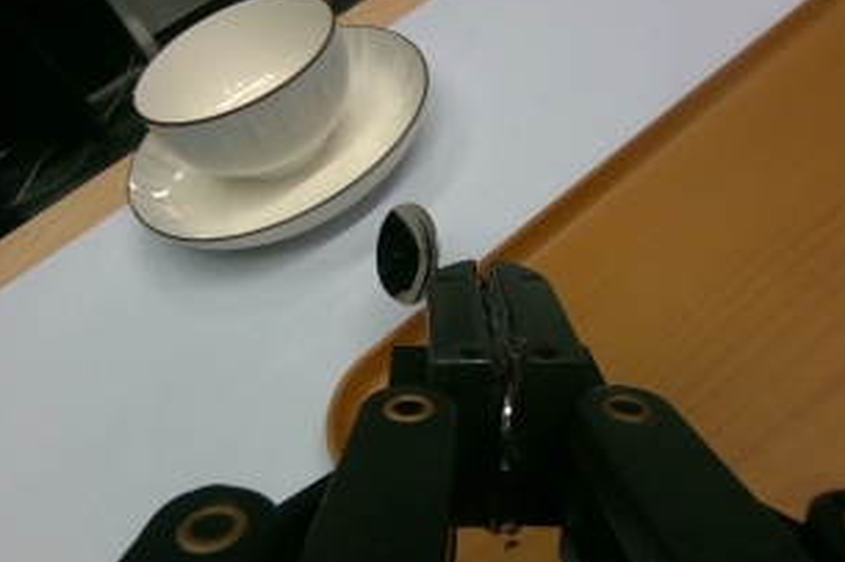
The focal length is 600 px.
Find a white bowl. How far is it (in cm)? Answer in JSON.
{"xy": [217, 125], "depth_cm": 27.7}
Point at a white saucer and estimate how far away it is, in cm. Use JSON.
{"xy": [220, 214], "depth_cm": 33.2}
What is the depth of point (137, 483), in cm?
25.5
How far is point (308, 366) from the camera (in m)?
0.267
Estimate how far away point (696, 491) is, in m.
0.060
